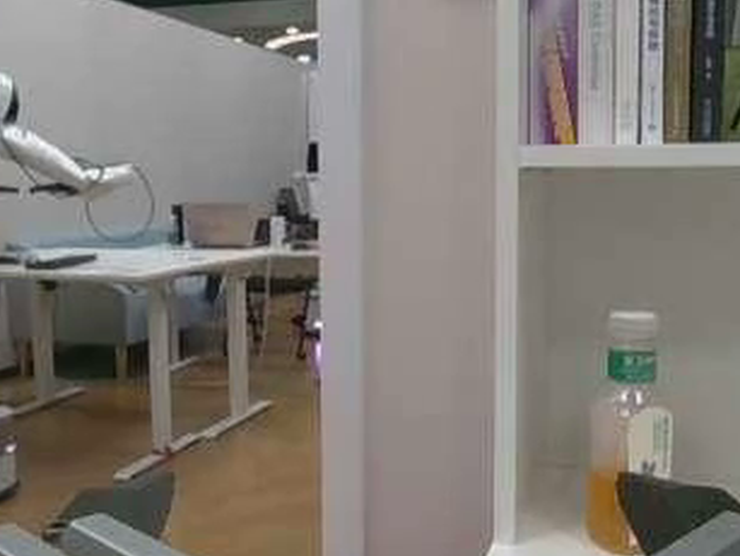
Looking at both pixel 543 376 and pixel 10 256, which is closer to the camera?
pixel 543 376

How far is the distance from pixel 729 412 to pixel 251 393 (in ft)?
11.823

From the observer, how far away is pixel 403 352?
1090mm

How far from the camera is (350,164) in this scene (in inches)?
42.12

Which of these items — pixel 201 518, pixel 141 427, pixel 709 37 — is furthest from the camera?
pixel 141 427

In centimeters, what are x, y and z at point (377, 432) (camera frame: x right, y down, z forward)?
(0.7, 18.0, 111.1)

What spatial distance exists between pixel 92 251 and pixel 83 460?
3.006 ft

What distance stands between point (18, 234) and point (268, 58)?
314.6 cm

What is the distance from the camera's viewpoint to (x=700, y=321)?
983mm

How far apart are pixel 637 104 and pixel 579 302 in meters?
0.273

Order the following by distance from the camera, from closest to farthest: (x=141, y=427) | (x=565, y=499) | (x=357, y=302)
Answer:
(x=565, y=499) → (x=357, y=302) → (x=141, y=427)

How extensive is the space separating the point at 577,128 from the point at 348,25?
34.0cm

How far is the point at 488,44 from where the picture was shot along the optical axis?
102.5 centimetres

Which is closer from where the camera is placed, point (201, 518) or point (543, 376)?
point (543, 376)

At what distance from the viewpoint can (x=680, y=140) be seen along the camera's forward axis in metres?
0.797

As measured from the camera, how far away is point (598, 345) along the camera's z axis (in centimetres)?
101.3

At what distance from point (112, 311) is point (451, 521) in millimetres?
3886

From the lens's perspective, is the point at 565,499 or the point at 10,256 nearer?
the point at 565,499

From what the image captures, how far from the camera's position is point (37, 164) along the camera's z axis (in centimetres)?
302.4

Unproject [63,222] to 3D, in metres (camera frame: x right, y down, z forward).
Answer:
(-1.562, -0.284, 4.777)

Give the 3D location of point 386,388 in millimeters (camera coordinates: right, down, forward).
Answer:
(19, 128, 1101)

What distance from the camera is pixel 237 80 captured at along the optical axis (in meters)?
6.689

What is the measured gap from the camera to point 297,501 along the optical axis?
3070mm
